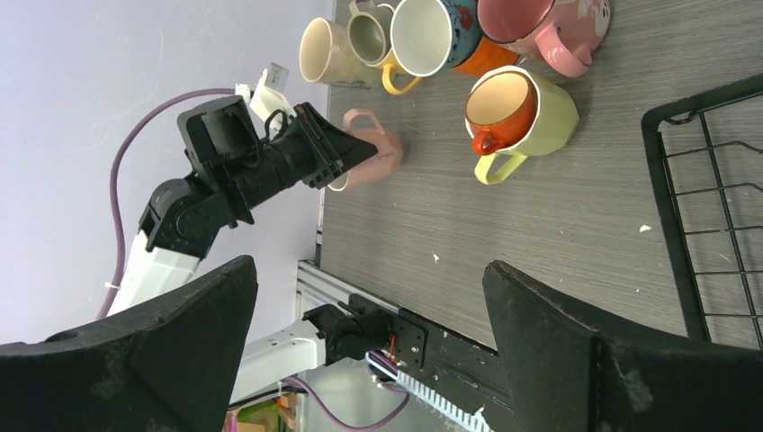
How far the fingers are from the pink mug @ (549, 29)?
0.307 metres.
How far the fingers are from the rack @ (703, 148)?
0.353 metres.
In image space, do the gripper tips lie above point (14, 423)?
Yes.
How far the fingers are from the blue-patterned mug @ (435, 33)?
0.341 metres.
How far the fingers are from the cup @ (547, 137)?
0.307 metres.
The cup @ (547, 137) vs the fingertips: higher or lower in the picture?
Higher.
